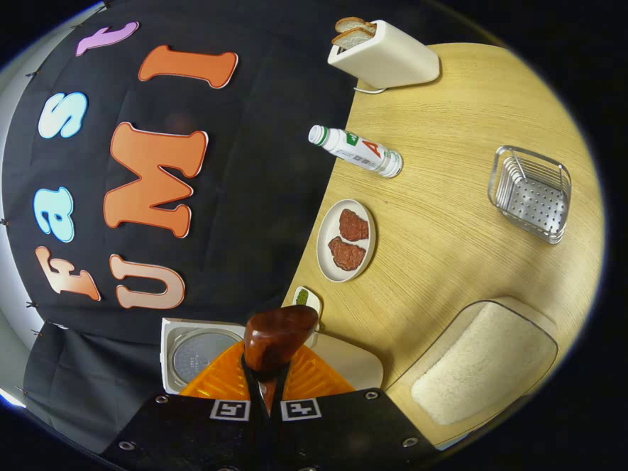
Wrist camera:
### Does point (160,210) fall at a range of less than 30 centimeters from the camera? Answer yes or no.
No.

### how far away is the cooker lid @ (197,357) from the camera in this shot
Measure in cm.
It's roughly 36.9 centimeters from the lens.

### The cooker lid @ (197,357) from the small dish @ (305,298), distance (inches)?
Roughly 13.7 inches.

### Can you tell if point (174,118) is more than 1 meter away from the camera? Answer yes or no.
No.

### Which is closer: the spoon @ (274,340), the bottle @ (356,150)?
the spoon

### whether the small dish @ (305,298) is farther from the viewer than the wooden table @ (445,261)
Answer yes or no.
Yes.

